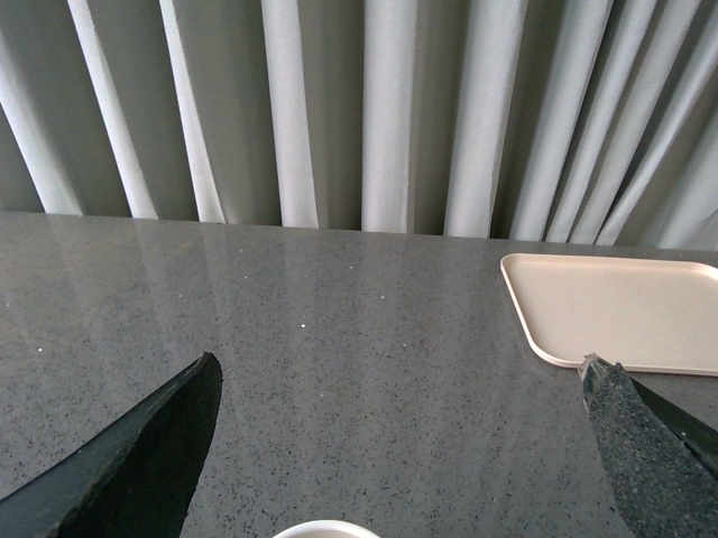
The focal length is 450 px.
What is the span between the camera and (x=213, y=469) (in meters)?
0.34

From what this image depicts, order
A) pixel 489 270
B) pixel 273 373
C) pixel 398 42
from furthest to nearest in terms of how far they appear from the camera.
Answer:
pixel 489 270 > pixel 398 42 > pixel 273 373

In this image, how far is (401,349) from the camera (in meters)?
0.47

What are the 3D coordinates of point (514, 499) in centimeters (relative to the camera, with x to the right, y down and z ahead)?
(11.4, 16.3, 32.3)

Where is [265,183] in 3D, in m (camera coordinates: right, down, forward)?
(-0.149, -0.148, 0.719)

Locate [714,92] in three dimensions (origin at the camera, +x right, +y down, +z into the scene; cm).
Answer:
(44.5, -22.9, 55.6)

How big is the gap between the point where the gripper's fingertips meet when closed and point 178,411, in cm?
4.7

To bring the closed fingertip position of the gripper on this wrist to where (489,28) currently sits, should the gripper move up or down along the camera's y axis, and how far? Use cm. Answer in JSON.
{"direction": "up", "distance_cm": 31.5}

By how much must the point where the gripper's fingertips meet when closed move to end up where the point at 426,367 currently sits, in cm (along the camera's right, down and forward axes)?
(5.9, 6.9, 34.1)

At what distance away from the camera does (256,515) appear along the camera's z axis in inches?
12.31

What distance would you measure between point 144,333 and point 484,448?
364 mm

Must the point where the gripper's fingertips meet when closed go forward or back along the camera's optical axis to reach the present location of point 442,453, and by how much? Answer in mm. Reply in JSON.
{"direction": "forward", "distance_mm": 254}

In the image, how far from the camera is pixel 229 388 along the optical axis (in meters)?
0.41

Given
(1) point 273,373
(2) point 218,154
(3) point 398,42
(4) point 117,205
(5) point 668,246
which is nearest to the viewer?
(1) point 273,373

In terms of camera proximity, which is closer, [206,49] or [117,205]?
[206,49]

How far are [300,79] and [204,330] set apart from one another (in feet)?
1.09

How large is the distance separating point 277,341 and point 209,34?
0.40 m

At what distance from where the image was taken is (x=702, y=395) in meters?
0.41

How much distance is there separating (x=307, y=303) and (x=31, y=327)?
0.31m

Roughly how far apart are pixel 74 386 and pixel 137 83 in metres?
0.43

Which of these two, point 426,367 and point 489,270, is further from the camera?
point 489,270

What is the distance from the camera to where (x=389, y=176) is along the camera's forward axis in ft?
2.14

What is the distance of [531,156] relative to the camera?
0.64 metres

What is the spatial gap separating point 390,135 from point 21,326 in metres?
0.50

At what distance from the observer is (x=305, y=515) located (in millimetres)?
313

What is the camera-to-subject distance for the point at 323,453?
355 millimetres

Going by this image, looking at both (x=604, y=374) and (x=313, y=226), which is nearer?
(x=604, y=374)
